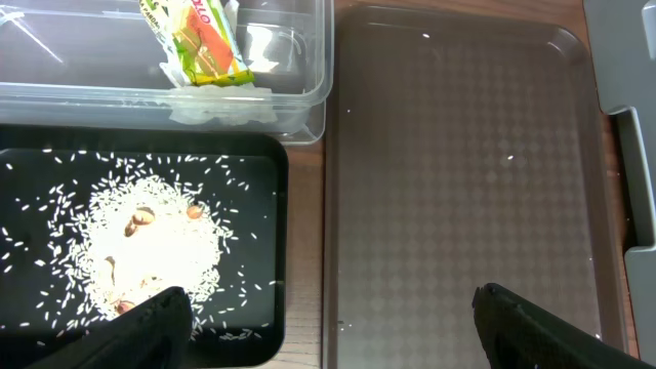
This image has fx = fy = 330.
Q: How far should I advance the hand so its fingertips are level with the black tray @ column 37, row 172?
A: About 196 mm, forward only.
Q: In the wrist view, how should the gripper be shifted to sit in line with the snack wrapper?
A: Just 108 mm left and 73 mm up.
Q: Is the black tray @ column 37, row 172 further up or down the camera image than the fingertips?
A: In the camera image, the black tray @ column 37, row 172 appears further up.
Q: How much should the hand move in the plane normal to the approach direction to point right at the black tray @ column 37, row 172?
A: It's 260 mm left and 47 mm down in the gripper's frame.
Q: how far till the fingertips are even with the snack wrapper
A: The snack wrapper is 208 mm ahead.
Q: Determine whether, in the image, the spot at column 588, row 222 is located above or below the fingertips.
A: The spot at column 588, row 222 appears above the fingertips in the image.
